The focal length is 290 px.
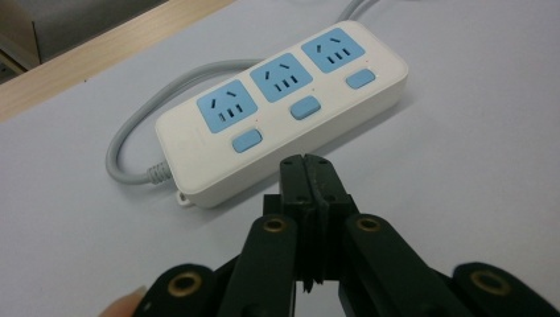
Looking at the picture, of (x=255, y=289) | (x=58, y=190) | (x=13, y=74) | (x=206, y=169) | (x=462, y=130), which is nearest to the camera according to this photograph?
(x=255, y=289)

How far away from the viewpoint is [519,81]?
0.206m

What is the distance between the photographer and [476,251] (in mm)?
158

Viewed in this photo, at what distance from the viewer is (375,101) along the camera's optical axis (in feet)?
0.615

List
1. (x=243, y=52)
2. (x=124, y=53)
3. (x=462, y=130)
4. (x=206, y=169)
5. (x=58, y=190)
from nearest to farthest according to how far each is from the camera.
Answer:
(x=206, y=169)
(x=462, y=130)
(x=58, y=190)
(x=243, y=52)
(x=124, y=53)

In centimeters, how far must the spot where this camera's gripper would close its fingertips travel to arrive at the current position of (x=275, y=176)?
8.5

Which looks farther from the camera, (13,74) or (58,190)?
(13,74)

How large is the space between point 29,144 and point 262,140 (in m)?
0.217

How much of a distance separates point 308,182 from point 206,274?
0.045 meters

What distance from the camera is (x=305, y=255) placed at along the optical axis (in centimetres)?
8.0

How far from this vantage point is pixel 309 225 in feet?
0.265

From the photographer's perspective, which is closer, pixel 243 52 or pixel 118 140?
pixel 118 140

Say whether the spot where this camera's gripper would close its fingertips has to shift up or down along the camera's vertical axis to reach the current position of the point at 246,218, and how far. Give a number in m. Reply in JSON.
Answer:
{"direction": "down", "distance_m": 0.031}

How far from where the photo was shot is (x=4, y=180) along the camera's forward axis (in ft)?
0.759

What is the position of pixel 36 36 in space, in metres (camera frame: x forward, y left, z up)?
(1.557, 1.333, 0.670)

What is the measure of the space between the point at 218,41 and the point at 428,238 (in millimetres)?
240

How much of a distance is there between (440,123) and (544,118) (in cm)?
6.6

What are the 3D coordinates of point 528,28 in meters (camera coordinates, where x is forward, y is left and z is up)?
(0.229, -0.200, 0.105)

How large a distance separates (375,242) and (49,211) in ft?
0.793

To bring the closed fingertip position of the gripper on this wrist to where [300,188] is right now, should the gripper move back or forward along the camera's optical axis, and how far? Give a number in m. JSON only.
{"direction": "back", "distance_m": 0.025}

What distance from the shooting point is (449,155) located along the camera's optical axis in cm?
18.6

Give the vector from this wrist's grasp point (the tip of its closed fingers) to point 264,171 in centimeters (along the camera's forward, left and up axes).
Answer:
(7.2, 1.9, 0.0)

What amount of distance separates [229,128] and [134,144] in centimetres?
9.5

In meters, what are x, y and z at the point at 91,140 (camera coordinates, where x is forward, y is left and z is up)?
(0.237, 0.157, 0.015)

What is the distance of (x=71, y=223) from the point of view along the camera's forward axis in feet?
0.665

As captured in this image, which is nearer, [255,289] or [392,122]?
[255,289]

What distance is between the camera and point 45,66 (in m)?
0.335
